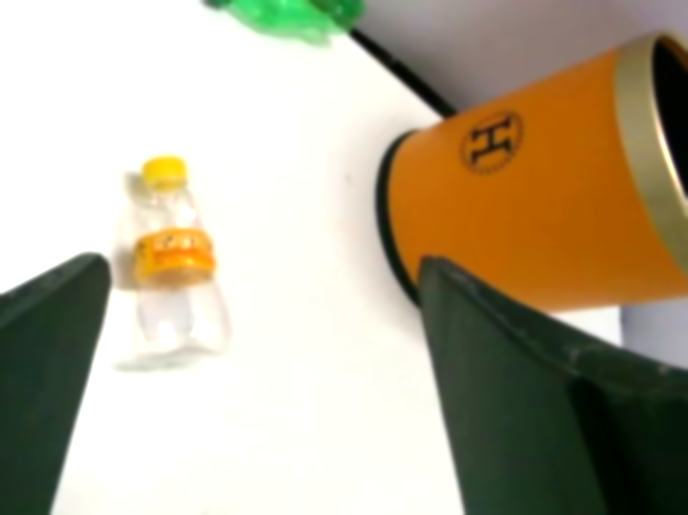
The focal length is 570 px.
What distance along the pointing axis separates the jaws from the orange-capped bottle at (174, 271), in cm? 12.3 cm.
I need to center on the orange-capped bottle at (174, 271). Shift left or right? Left, judging by the image.
